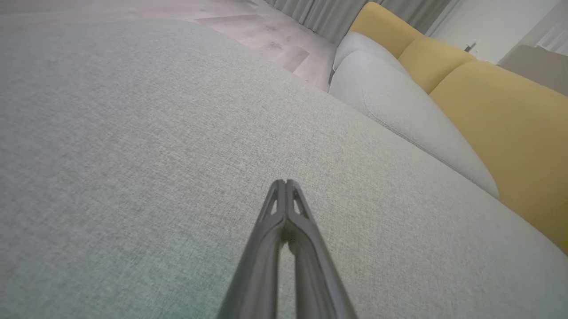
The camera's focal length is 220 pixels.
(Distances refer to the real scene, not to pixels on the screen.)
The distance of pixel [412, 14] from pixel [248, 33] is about 2.435 metres.
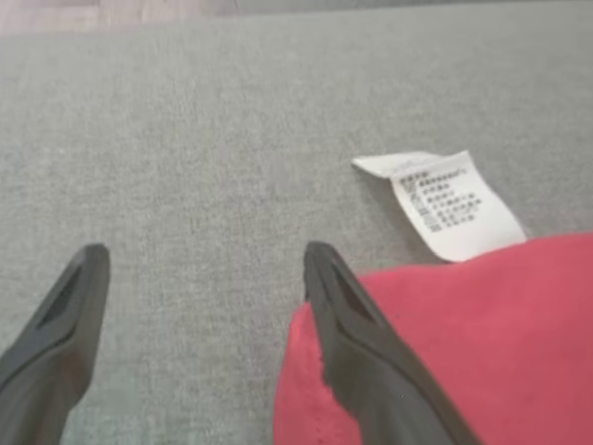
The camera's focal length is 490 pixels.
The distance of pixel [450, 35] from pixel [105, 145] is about 0.181 metres.
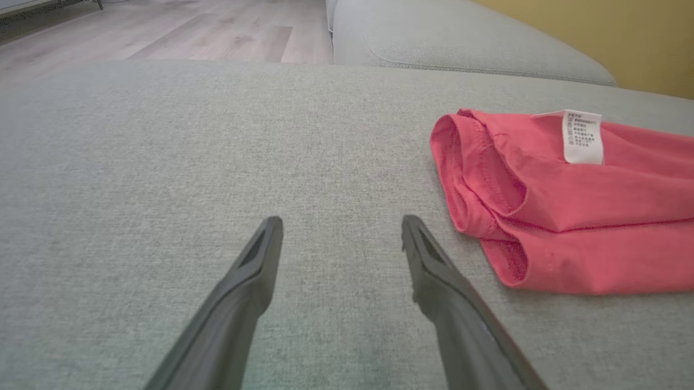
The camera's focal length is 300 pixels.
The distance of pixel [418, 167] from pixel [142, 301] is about 0.169 metres.
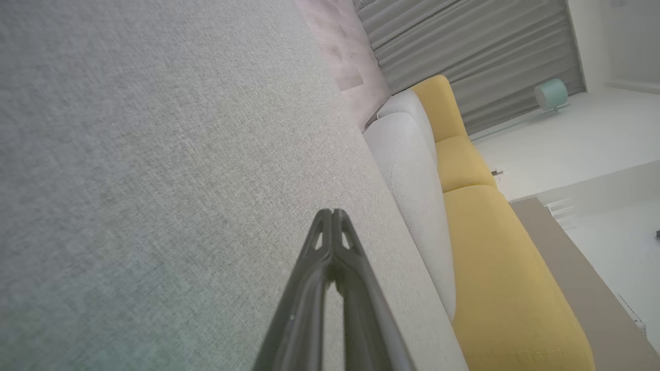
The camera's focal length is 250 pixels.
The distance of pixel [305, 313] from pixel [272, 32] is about 0.278 metres.
